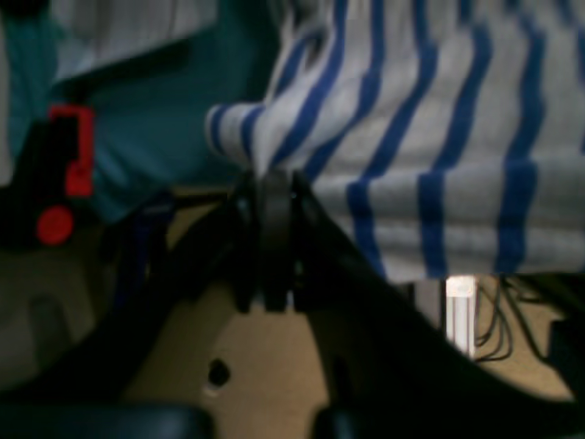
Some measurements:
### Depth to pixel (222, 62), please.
about 0.179 meters

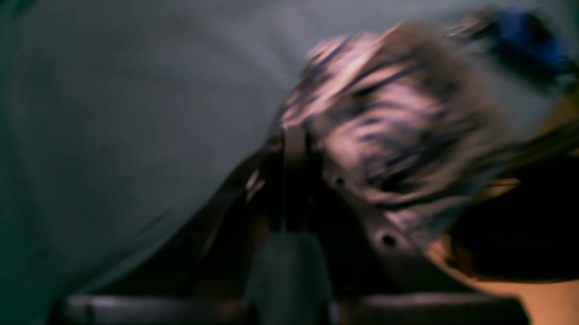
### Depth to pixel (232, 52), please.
about 0.309 meters

